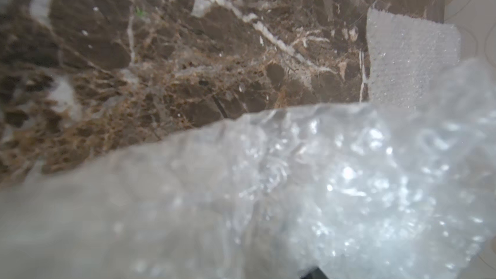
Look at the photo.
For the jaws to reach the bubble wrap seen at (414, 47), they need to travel 23.4 centimetres right, 8.8 centimetres up and 21.4 centimetres forward.
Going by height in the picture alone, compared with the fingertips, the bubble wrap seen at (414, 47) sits higher.
